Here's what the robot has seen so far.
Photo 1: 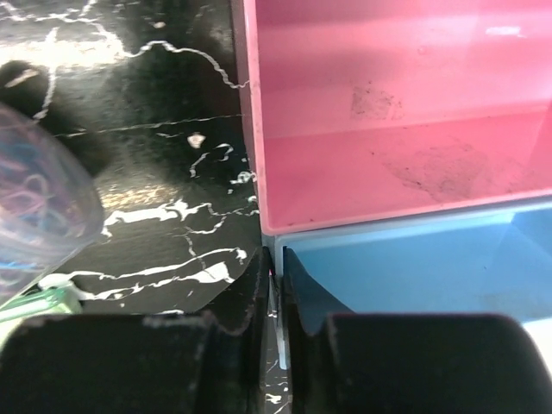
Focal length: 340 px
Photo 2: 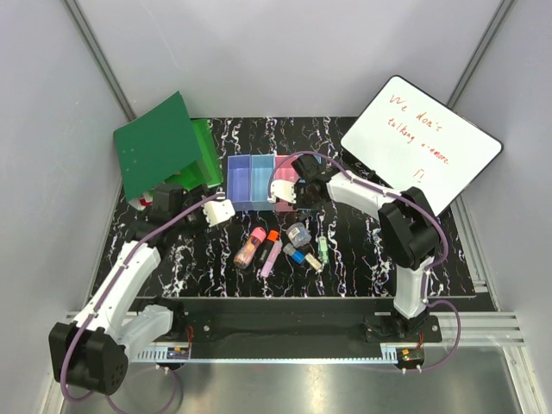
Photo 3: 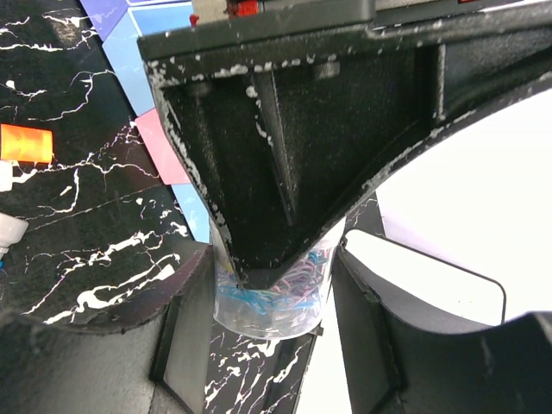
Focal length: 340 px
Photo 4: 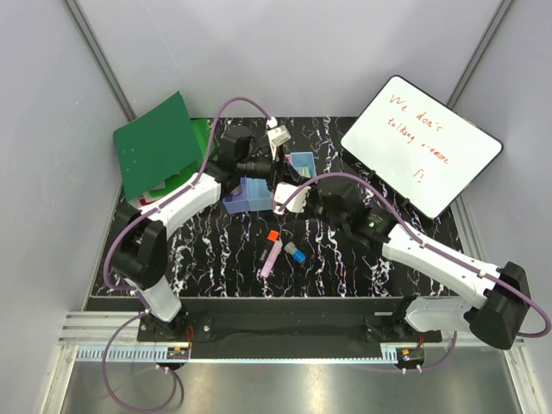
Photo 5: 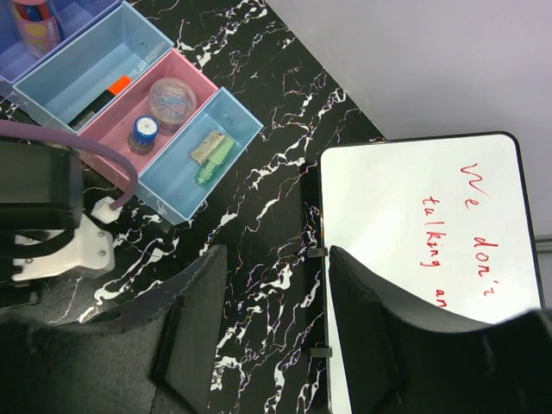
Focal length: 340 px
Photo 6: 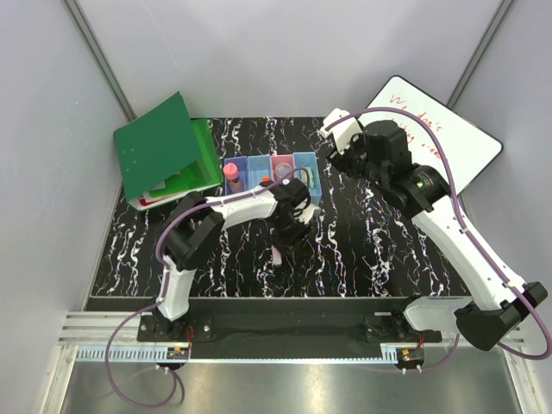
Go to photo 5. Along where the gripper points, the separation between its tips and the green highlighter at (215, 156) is 11.3 inches.
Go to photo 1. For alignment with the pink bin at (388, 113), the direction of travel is right.
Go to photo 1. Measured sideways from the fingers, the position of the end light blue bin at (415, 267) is 2.8 inches right.
